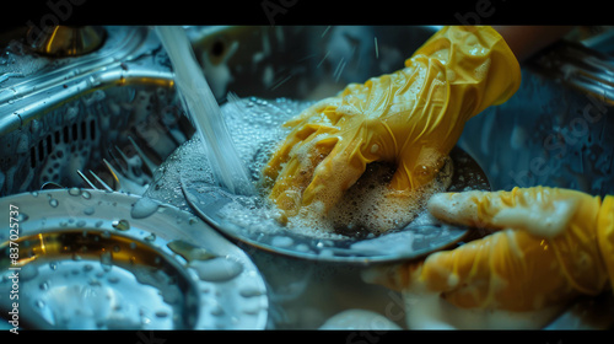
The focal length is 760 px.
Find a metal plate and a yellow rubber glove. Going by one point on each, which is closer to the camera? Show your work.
Metal plate: pixel (330, 248), depth ≈ 57.1 cm
Yellow rubber glove: pixel (393, 119), depth ≈ 65.7 cm
Comparison: 57.1 < 65.7
Answer: metal plate
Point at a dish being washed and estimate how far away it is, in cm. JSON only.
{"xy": [260, 213], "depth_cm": 61.9}
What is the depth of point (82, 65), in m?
0.720
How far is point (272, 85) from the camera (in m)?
0.849
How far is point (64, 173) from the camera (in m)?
0.696
